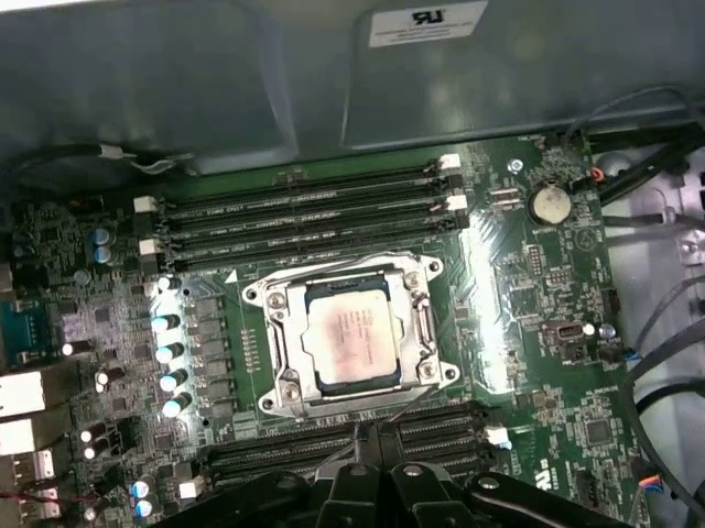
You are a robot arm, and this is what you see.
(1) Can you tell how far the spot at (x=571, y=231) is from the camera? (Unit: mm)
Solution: 232 mm
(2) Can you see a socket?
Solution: yep
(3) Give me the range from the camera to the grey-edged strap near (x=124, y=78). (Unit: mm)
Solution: No grey-edged strap in view, so I can't say.
